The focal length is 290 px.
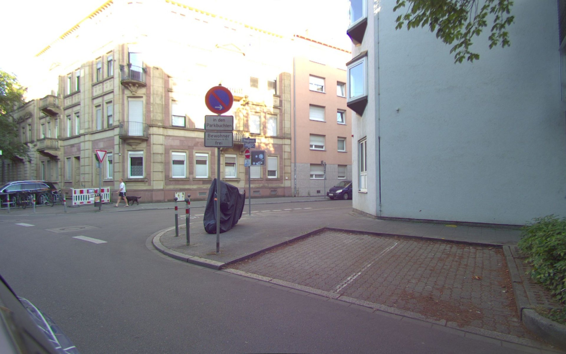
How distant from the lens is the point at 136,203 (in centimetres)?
1878

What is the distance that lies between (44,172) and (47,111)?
6.41 meters

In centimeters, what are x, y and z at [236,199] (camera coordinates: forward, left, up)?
(894, 128, -69)

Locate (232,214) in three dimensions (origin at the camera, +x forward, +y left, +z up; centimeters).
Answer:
(866, 137, -109)

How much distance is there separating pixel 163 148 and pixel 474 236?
1858 cm

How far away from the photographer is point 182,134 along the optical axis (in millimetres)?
21088

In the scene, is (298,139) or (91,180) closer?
(91,180)

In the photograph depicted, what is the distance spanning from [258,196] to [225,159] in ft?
13.2

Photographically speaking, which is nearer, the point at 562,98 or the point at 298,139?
the point at 562,98

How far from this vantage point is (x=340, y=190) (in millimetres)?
24398

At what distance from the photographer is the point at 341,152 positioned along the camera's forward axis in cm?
2945

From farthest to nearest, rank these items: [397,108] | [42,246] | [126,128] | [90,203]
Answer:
[126,128] > [90,203] > [397,108] > [42,246]

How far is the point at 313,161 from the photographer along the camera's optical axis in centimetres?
2743

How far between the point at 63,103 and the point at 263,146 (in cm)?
1796

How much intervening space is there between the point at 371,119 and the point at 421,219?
3.72m

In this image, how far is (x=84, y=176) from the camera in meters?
23.0

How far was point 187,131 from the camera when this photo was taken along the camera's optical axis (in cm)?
2131

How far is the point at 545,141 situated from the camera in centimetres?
756

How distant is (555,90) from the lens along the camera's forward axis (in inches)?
294

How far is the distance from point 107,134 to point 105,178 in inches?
121

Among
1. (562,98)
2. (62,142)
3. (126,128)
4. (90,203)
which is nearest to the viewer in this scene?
(562,98)

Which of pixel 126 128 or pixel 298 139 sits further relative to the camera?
pixel 298 139

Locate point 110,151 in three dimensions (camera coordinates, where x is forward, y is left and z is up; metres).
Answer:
(20.76, 11.87, 1.70)
